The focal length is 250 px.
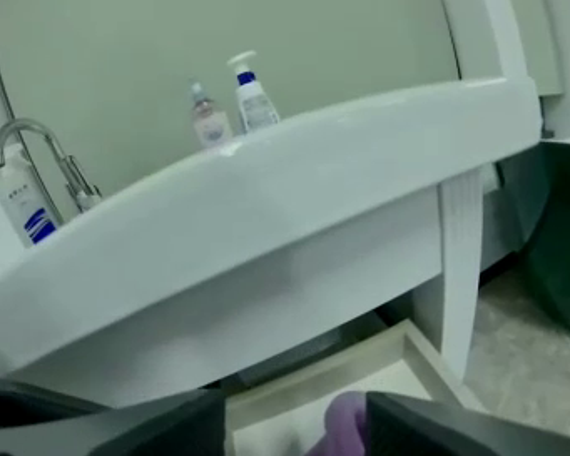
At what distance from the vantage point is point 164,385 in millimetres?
152

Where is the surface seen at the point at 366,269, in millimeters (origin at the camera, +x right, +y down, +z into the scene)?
(57, 28, 167)

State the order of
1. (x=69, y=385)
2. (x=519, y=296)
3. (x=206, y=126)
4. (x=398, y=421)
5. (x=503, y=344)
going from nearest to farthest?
(x=398, y=421)
(x=69, y=385)
(x=206, y=126)
(x=503, y=344)
(x=519, y=296)

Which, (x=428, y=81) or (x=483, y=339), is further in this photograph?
(x=428, y=81)

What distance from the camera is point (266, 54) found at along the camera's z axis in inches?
26.25

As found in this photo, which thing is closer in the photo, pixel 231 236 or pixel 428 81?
pixel 231 236

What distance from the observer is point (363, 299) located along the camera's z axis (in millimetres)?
174

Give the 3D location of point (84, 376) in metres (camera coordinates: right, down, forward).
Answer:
(-0.143, 0.099, 0.131)

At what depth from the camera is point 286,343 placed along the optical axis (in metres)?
0.169

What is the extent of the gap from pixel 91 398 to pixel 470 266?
335 mm

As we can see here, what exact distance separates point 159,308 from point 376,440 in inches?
5.11

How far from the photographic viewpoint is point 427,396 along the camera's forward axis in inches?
8.32

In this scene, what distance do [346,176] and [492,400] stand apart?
2.850 feet

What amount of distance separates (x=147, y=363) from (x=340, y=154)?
0.171 meters

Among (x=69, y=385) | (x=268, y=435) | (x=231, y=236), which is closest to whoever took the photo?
(x=231, y=236)

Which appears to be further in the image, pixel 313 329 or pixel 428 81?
pixel 428 81

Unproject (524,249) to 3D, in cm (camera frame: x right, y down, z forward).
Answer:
(78.0, 4.5, 63.4)

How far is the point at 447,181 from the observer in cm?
16.0

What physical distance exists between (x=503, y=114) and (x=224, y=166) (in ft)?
0.509

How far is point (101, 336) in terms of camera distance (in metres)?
0.128

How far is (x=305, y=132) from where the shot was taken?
0.096 metres

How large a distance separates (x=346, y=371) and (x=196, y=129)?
475 mm

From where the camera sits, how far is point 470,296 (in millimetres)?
206
